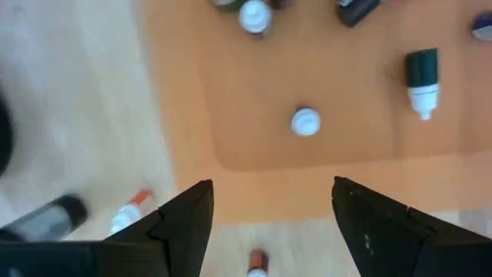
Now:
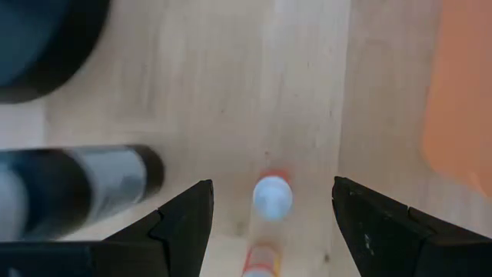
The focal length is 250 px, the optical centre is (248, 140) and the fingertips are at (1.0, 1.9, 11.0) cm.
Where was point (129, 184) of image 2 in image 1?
[56, 227]
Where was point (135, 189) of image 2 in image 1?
[63, 228]
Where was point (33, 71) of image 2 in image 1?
out of view
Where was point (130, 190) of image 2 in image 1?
[58, 230]
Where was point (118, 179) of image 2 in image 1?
[46, 228]
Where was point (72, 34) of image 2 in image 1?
out of view
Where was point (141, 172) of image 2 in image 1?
[65, 216]
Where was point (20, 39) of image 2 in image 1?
out of view
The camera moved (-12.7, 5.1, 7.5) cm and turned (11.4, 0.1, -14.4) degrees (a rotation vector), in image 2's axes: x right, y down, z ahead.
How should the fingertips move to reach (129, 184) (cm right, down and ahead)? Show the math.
Match in image 1: (56, 227)
Lens distortion: small
Corrected for the turn = (56, 227) rotated by (-11.4, -0.1, 14.4) degrees = (18, 230)
Disparity in x = 18 − 129 = -111 px
Pixels from centre = 18 − 248 = -230 px
Depth = (focal length × move right − pixels from centre × move ahead) / disparity = (250 × (-12.7) − (-230) × 7.5) / (-111) = (-3175 − (-1725)) / (-111) = -1450 / (-111) = 13.1 cm
Right of the camera = (x − centre x) × depth / focal length = (129 − 248) × 13.1 / 250 = -6.2 cm
Down from the camera = (y − centre y) × depth / focal length = (184 − 140) × 13.1 / 250 = 2.3 cm
From the fingertips = (right, down, depth) − fingertips = (-6.2, 2.3, 13.1) − (1.0, 1.9, 11.0) = (-7.2, 0.4, 2.1) cm
Between the fingers? no
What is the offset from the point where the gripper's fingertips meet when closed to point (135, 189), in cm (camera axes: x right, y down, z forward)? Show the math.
Match in image 1: (63, 228)
Lens distortion: small
Corrected for the turn = (63, 228) rotated by (-11.4, -0.1, 14.4) degrees = (24, 233)
Disparity in x = 24 − 135 = -111 px
Pixels from centre = 24 − 248 = -224 px
Depth = (focal length × move right − pixels from centre × move ahead) / disparity = (250 × (-12.7) − (-224) × 7.5) / (-111) = (-3175 − (-1680)) / (-111) = -1495 / (-111) = 13.5 cm
Right of the camera = (x − centre x) × depth / focal length = (135 − 248) × 13.5 / 250 = -6.1 cm
Down from the camera = (y − centre y) × depth / focal length = (189 − 140) × 13.5 / 250 = 2.6 cm
From the fingertips = (right, down, depth) − fingertips = (-6.1, 2.6, 13.5) − (1.0, 1.9, 11.0) = (-7.1, 0.7, 2.5) cm
Between the fingers? no
